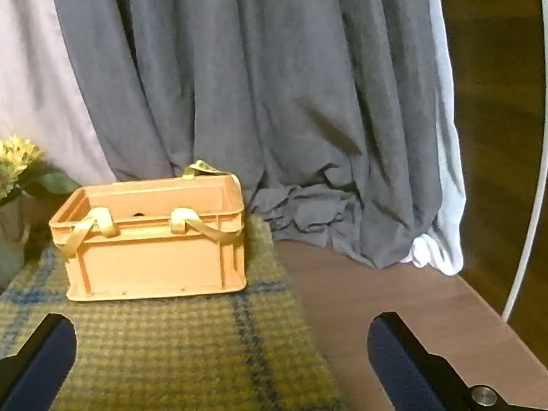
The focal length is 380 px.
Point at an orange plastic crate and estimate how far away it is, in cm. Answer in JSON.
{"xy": [157, 249], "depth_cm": 54.9}
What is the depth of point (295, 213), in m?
0.742
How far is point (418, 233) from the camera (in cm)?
59.9
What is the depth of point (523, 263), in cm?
40.3
